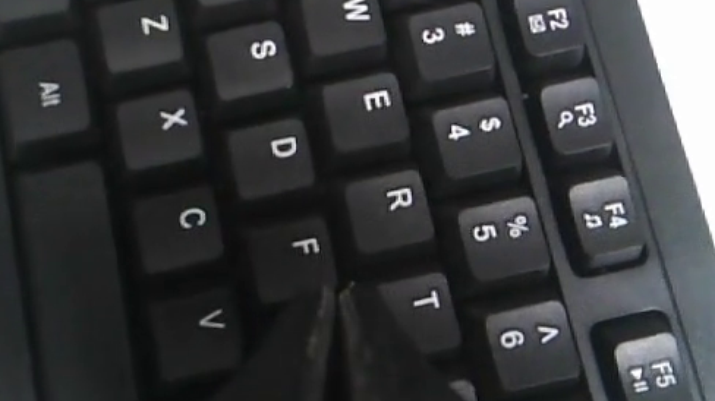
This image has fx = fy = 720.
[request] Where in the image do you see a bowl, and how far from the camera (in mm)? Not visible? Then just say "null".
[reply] null
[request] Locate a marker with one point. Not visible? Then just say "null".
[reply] null
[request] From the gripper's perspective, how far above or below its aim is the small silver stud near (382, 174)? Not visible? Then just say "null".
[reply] null
[request] Can you see the keys?
[reply] Yes.
